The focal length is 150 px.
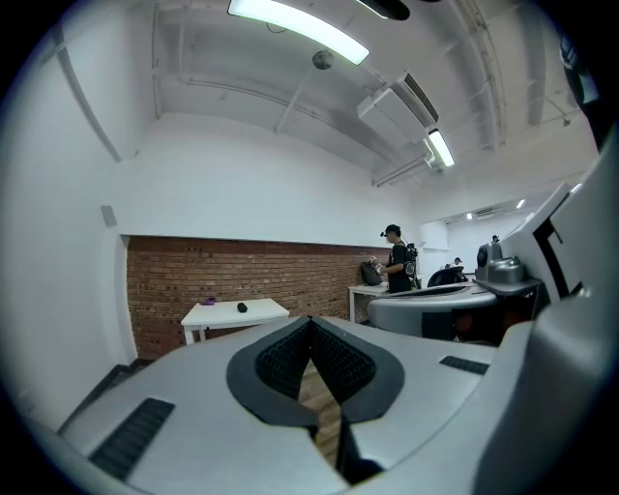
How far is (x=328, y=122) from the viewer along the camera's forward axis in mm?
1808

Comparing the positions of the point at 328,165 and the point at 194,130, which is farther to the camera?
the point at 328,165

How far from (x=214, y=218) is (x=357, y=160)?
2.77m

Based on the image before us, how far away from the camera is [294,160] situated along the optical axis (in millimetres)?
1969

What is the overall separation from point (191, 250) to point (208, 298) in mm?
538

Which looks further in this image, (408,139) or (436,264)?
(436,264)

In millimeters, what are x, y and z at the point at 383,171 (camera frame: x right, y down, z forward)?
(1694, -1722, 2945)

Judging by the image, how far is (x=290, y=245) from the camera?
190.9cm

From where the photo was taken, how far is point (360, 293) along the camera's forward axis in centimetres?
230.4

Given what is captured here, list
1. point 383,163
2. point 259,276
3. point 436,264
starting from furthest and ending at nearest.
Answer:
point 436,264 → point 383,163 → point 259,276

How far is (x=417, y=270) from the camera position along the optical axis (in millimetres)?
3543

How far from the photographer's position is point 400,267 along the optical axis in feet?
5.58

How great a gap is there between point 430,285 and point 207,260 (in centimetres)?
196.6

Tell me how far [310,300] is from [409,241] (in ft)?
10.46

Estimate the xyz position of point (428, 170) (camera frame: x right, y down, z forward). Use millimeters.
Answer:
(3210, -2043, 3036)

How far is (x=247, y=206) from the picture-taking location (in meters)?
1.54

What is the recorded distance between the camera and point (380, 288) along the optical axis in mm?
2055

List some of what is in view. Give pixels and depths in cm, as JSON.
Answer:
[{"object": "brick wall", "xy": [193, 276], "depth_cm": 128.2}]
